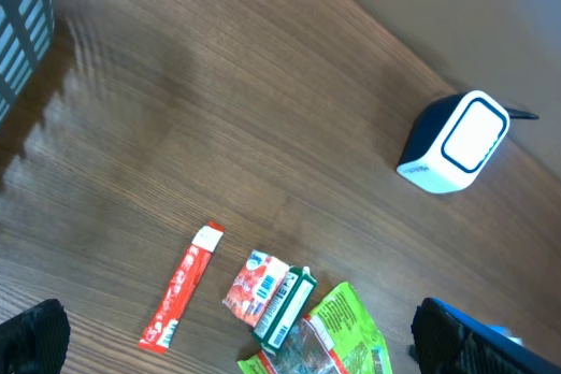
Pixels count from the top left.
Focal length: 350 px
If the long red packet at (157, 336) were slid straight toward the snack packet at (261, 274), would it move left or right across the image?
Right
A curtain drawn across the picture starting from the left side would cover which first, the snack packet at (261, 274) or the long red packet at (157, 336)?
The long red packet
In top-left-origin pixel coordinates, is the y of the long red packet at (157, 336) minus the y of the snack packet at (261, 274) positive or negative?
Positive
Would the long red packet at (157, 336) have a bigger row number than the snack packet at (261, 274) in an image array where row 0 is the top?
Yes
